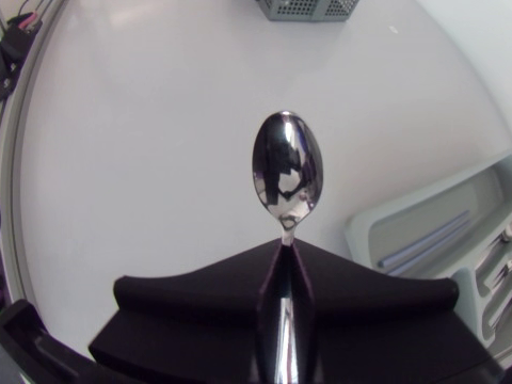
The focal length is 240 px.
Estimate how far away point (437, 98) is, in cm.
33.3
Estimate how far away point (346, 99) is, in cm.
26.9
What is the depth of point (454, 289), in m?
0.04
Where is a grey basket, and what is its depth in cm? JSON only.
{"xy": [282, 10], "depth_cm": 27.5}
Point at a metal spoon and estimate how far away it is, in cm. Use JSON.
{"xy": [286, 154], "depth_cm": 8.7}
